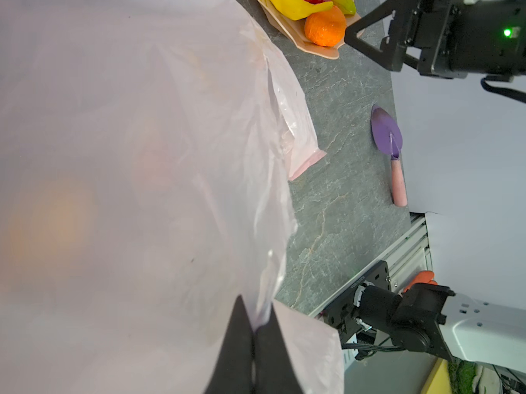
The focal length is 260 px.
Query: Which side edge of the image, right or left, would the pink handle reach if pushed sideways along the longest route out? Format: JSON
Result: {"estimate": "left"}
Query: Suppose the orange tangerine at [324, 26] and the pink handle traded spots. Would the orange tangerine at [324, 26] then be farther from the camera than the pink handle? Format: JSON
Result: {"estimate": "yes"}
Query: If the gripper always grabs whichever remaining object is closest to the camera, would it grab the orange tangerine at [324, 26] earlier than the pink handle? Format: JSON
Result: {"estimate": "yes"}
Query: Would the pink handle be cut away before the middle if you cropped the photo bit by bit from its right side? Format: JSON
Result: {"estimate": "yes"}
